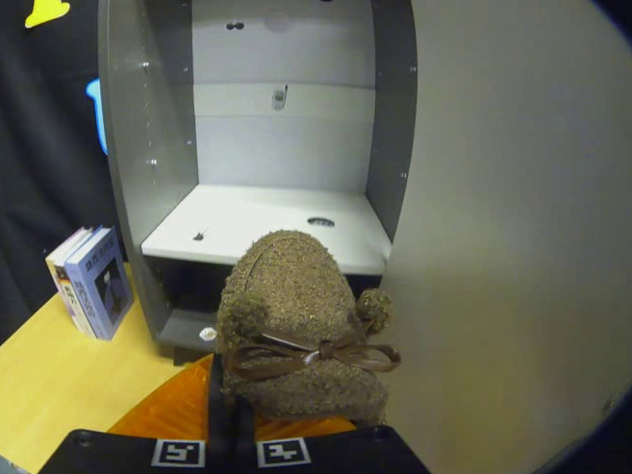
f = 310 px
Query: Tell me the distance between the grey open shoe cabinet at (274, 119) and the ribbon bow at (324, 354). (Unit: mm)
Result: 548mm
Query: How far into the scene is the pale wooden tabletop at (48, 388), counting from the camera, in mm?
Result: 378mm
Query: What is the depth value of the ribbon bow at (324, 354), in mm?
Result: 112mm
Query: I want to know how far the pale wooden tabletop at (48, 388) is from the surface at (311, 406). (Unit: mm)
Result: 638mm
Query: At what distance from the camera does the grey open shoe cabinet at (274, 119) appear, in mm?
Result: 560mm
